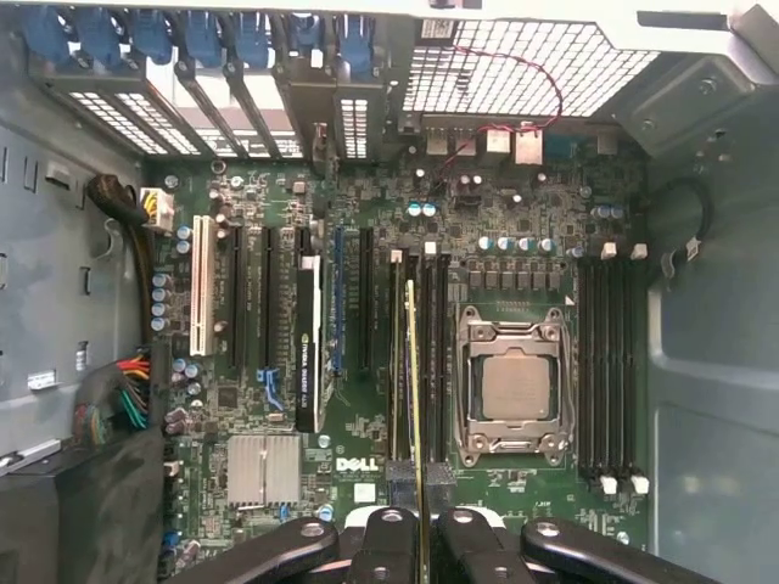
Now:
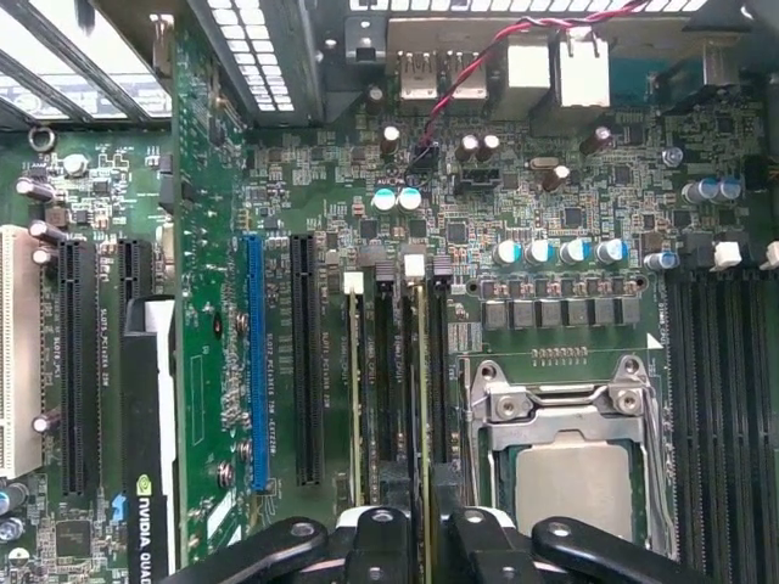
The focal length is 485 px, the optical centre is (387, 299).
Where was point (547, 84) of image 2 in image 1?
[508, 151]
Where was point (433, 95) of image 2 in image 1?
[445, 152]
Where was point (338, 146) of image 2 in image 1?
[388, 177]
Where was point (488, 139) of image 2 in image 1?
[476, 178]
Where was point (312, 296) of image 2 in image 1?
[371, 264]
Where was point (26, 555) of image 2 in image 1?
[200, 404]
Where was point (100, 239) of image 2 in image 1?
[248, 225]
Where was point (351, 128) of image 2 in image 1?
[396, 167]
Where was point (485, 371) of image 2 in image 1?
[468, 313]
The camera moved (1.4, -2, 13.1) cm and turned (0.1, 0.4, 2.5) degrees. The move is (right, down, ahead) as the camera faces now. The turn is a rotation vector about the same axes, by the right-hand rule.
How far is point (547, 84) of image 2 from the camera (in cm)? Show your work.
Match in image 1: (508, 151)
Lens distortion: small
Corrected for the turn = (508, 151) rotated by (-0.1, -0.4, -2.5) degrees = (498, 147)
Disparity in y = 147 - 84 = 63 px
Pixels from centre = 147 - 299 = -152 px
Depth = (focal length · move down - pixels from centre · move ahead) / disparity = (485 · (-2) - (-152) · 13.1) / 63 = (-970 - (-1991.2)) / 63 = 1021.2 / 63 = 16.2 cm
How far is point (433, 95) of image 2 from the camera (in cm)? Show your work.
Match in image 1: (445, 152)
Lens distortion: small
Corrected for the turn = (445, 152) rotated by (-0.1, -0.4, -2.5) degrees = (435, 151)
Disparity in y = 151 - 95 = 56 px
Pixels from centre = 151 - 299 = -148 px
Depth = (focal length · move down - pixels from centre · move ahead) / disparity = (485 · (-2) - (-148) · 13.1) / 56 = (-970 - (-1938.8)) / 56 = 968.8 / 56 = 17.3 cm
